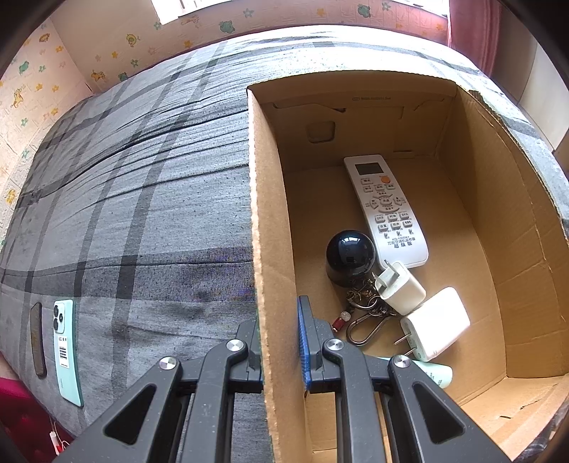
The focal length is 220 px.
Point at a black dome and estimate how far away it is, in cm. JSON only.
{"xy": [350, 255], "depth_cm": 15.0}
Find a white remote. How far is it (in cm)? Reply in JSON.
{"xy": [384, 210], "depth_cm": 17.5}
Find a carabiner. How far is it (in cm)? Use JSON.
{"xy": [368, 317], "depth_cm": 16.1}
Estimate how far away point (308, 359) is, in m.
0.075
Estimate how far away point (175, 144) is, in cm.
29.7
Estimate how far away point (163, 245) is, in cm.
22.0
